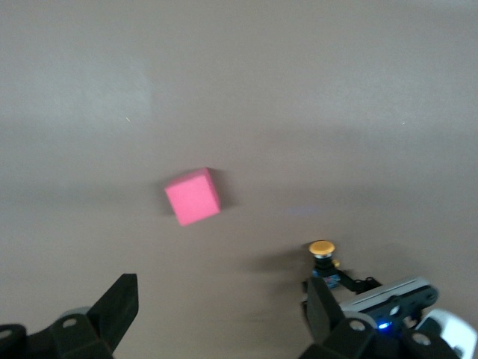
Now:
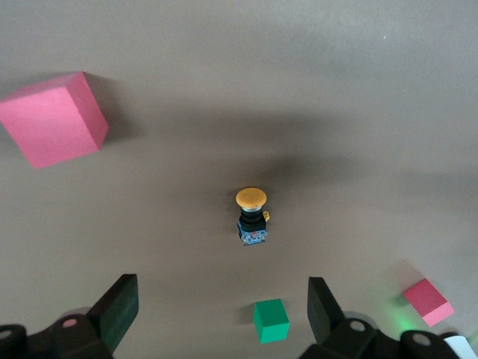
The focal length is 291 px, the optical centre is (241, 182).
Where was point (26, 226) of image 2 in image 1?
[161, 275]
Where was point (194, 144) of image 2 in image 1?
[275, 209]
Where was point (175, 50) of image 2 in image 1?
[261, 149]
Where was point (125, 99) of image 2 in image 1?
[231, 182]
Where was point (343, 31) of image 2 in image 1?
[372, 123]
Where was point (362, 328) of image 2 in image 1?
on the gripper
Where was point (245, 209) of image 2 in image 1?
[317, 257]
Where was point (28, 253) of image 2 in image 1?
[159, 297]
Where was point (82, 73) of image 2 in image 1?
[206, 168]
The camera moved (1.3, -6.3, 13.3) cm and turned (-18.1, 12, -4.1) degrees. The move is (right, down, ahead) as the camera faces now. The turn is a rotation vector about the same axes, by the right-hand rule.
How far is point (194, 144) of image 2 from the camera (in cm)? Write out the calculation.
Same point in image 1: (275, 209)
Lens distortion: small
With the camera's turn undone = (275, 209) rotated by (18.1, -12, 4.1) degrees = (215, 116)
Shift in y = 116 - 144 = -28 px
Pixels from centre = 116 - 182 = -66 px
Depth = (focal length * move down - pixels from centre * move ahead) / shift = (291 * (-6.3) - (-66) * 13.3) / (-28) = (-1833.3 - (-877.8)) / (-28) = -955.5 / (-28) = 34.1 cm
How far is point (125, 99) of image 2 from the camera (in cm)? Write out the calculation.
Same point in image 1: (231, 182)
Lens distortion: small
With the camera's turn undone = (231, 182) rotated by (18.1, -12, 4.1) degrees = (169, 82)
Shift in x = 169 - 125 = 44 px
Pixels from centre = 169 - 241 = -72 px
Depth = (focal length * move right - pixels from centre * move ahead) / shift = (291 * 1.3 - (-72) * 13.3) / 44 = (378.3 - (-957.6)) / 44 = 1335.9 / 44 = 30.4 cm
